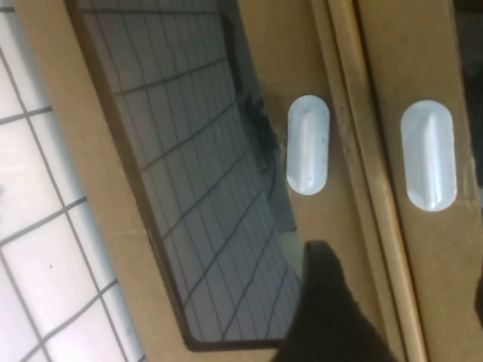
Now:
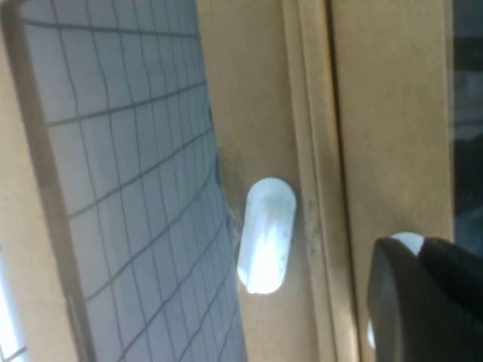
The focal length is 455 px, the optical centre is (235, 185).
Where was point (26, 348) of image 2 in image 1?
[115, 279]
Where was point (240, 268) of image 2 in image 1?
[289, 176]
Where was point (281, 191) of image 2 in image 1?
[315, 105]
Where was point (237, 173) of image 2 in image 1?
[277, 96]
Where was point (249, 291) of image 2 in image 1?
[298, 195]
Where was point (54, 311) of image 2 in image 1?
[138, 242]
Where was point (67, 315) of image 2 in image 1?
[149, 244]
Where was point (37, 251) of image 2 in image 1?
[117, 194]
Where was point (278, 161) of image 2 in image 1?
[310, 80]
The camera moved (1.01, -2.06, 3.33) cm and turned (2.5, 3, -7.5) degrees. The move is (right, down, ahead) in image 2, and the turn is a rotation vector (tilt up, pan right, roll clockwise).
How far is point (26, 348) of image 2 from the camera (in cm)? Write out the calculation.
Match in image 1: (115, 279)
Lens distortion: small
Corrected for the turn = (115, 279) rotated by (-2.5, -3, 7.5) degrees = (75, 283)
Parallax in y = 283 - 348 = -65 px
Pixels from centre = 283 - 185 = 98 px
Depth = (focal length * move down - pixels from centre * move ahead) / parallax = (455 * (-2.06) - 98 * 3.33) / (-65) = (-937.3 - 326.34) / (-65) = -1263.64 / (-65) = 19.4 cm
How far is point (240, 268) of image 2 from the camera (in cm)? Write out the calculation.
Match in image 1: (289, 176)
Lens distortion: small
Corrected for the turn = (289, 176) rotated by (-2.5, -3, 7.5) degrees = (264, 201)
Parallax in y = 201 - 268 = -67 px
Pixels from centre = 201 - 185 = 16 px
Depth = (focal length * move down - pixels from centre * move ahead) / parallax = (455 * (-2.06) - 16 * 3.33) / (-67) = (-937.3 - 53.28) / (-67) = -990.58 / (-67) = 14.8 cm
